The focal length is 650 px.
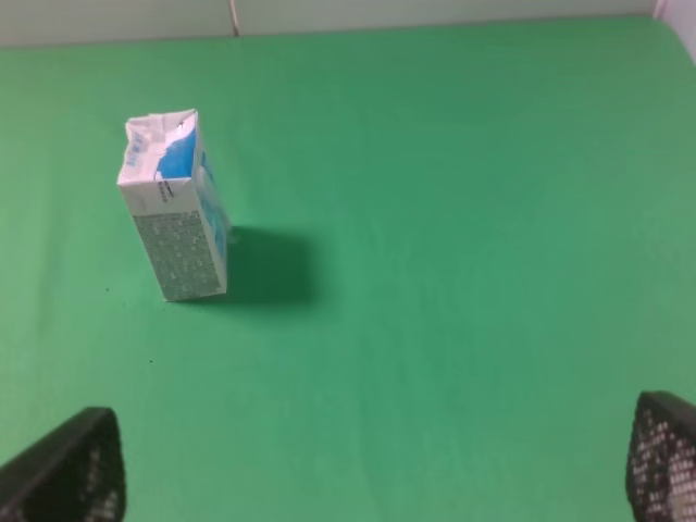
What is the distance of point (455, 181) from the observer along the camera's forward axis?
0.509m

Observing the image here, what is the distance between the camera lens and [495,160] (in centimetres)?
52.3

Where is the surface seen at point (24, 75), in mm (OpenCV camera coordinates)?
(-302, -178, 622)

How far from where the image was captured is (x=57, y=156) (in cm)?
54.2

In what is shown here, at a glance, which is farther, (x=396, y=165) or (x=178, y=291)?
(x=396, y=165)

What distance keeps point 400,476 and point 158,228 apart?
19.8 cm

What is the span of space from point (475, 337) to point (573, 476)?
99mm

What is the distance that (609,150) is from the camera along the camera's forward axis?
52.5cm

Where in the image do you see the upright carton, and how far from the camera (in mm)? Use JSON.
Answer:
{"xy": [176, 212], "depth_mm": 379}

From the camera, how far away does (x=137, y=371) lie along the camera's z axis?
405 mm

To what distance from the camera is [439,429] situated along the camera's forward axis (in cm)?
37.3

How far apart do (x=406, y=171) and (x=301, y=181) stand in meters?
0.083

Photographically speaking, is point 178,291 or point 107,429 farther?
point 178,291

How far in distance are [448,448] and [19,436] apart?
244 mm

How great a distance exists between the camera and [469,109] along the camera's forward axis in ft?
1.863

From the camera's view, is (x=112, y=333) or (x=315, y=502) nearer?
(x=315, y=502)

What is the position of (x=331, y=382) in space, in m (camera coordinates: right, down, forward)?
(-0.009, 0.071, 0.395)

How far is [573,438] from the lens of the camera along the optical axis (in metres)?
0.366
